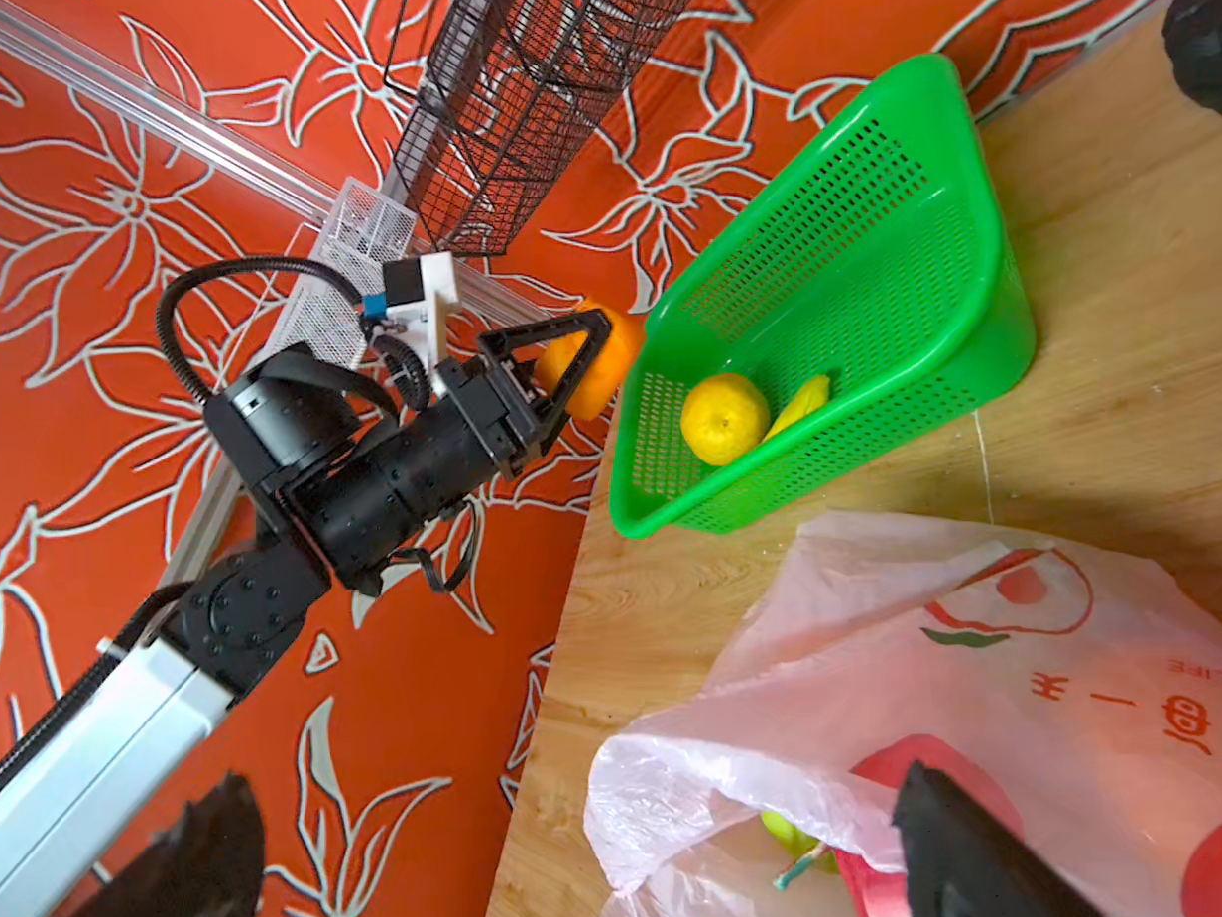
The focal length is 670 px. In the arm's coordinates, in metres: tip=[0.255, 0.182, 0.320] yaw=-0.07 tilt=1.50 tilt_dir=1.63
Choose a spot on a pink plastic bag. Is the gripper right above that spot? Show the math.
Pink plastic bag: at (1018, 651)
Spot straight below the gripper: right of the picture
Offset right in the picture ≈ -0.014 m
Offset up in the picture ≈ 0.112 m
Picture right, in the arm's axes = (cos(yaw), sin(yaw)) = (cos(-0.07), sin(-0.07)) = (0.998, -0.070)
Picture up, in the arm's axes = (-sin(yaw), cos(yaw)) = (0.070, 0.998)
Move = offset right * picture right + offset up * picture up = -0.014 * (0.998, -0.070) + 0.112 * (0.070, 0.998) = (-0.006, 0.113) m
Target = tip + move = (0.255, 0.182) + (-0.006, 0.113) = (0.249, 0.295) m
Length of the move = sqrt((-0.006)^2 + 0.113^2) = 0.113 m
Lined up (within 0.02 m)? 0.113 >= 0.02, so no
